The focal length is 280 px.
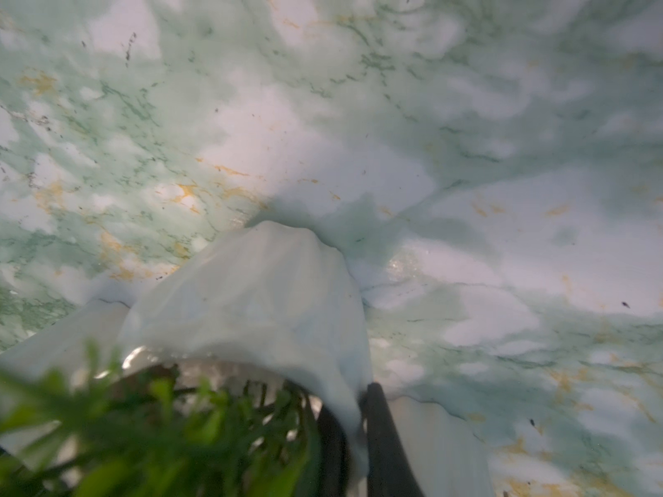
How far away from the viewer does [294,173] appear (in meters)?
0.133

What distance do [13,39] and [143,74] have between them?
0.228 feet

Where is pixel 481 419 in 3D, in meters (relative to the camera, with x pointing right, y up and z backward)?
(0.090, -0.095, -0.165)

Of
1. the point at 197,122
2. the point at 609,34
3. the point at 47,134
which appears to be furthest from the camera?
the point at 47,134

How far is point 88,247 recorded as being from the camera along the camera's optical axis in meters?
0.180

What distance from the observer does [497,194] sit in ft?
0.382

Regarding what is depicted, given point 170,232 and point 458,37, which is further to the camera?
point 170,232

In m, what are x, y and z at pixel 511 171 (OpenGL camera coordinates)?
(0.074, 0.029, -0.112)

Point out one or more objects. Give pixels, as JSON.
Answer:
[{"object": "held pot", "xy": [257, 292]}]

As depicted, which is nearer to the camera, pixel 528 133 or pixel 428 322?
pixel 528 133

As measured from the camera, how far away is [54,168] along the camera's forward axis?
6.38 inches

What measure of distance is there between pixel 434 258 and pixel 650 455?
0.163 m

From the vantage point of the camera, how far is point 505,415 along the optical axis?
160 mm

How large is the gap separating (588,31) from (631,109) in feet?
0.101

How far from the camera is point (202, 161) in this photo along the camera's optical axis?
0.141m

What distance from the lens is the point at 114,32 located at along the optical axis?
0.126m

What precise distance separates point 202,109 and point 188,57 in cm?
2.0

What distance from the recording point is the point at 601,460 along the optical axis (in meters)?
0.157
